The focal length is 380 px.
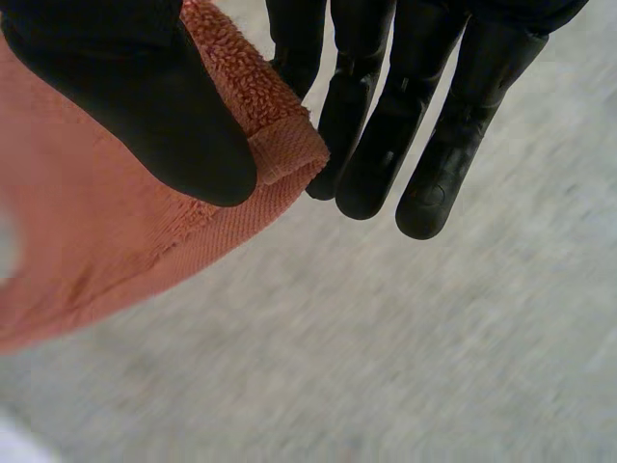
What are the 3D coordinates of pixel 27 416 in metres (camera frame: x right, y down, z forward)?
(-0.371, 0.251, 0.503)

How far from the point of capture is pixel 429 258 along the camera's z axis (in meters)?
0.59

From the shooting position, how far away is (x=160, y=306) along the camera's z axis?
533mm

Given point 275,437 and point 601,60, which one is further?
point 601,60

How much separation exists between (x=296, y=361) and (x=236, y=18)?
519mm

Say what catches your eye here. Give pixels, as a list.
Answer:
- towel (88, 250)

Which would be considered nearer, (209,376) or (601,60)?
(209,376)

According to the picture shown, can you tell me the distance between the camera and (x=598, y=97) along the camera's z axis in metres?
0.65

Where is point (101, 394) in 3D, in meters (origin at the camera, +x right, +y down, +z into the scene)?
(-0.279, 0.227, 0.517)

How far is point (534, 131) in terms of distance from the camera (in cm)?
62.7

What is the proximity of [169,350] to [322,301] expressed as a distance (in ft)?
0.75

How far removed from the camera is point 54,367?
1.674 feet

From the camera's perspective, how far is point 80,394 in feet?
1.68

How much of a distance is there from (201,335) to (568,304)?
1.921ft

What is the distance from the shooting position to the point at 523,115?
2.053ft

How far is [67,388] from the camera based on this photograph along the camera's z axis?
1.676 ft

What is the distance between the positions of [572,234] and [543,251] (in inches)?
2.40
